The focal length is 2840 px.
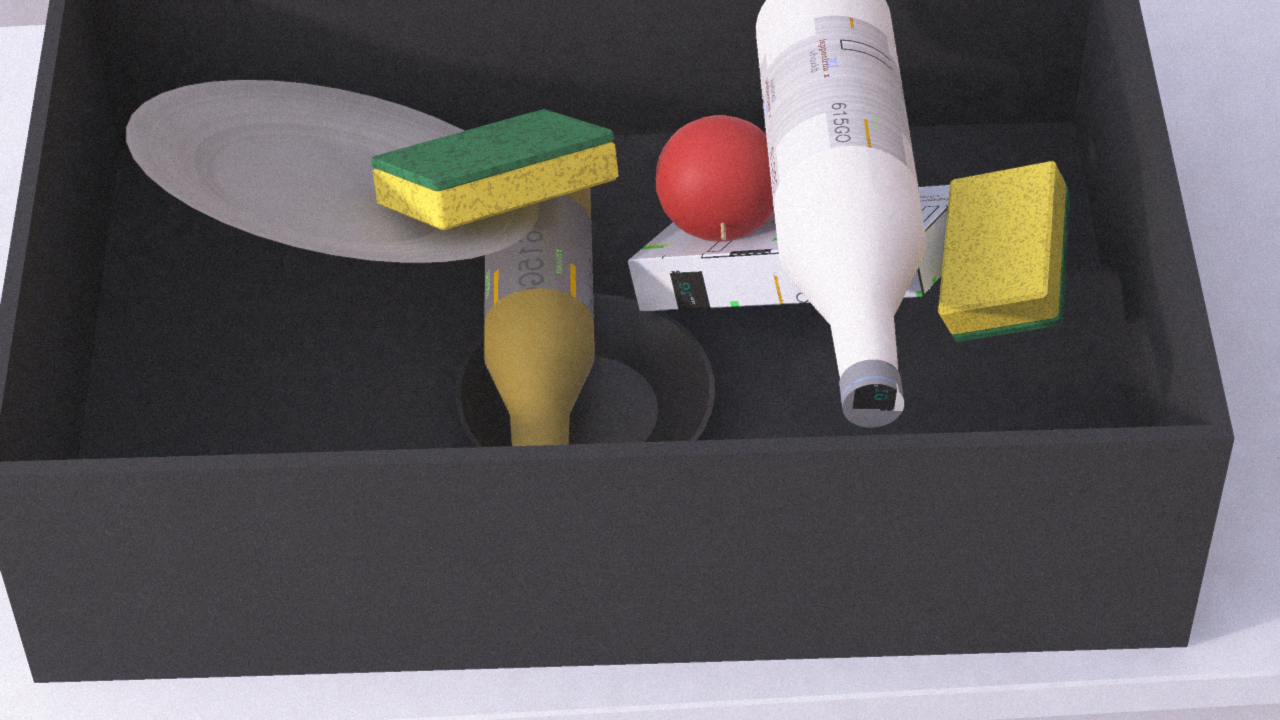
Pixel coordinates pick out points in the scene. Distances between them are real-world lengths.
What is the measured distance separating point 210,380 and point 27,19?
4.165 feet

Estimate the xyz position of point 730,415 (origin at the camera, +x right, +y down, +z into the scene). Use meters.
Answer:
(0.050, 0.031, 1.586)

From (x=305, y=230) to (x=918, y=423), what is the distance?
357 millimetres

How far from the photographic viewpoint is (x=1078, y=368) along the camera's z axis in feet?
5.269

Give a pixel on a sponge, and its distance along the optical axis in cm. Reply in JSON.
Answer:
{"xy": [1005, 252], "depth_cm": 150.3}

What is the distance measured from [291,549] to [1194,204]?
2.007 feet

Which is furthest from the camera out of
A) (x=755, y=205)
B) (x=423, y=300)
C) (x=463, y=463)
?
(x=423, y=300)

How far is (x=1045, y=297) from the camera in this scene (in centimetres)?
147.7

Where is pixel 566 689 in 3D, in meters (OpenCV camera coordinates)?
(-0.038, 0.170, 1.469)

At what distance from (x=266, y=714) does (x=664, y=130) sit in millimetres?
470

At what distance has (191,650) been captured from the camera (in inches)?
57.41

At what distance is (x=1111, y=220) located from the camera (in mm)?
1618

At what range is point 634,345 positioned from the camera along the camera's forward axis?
1.608 m

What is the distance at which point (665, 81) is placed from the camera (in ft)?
5.587

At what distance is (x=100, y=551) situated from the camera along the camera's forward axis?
1.394 m

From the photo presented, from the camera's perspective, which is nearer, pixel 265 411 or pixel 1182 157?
pixel 265 411

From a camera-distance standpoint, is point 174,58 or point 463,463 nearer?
point 463,463

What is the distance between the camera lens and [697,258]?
156.6 cm

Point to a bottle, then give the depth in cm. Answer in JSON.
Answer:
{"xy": [542, 320], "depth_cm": 152.5}
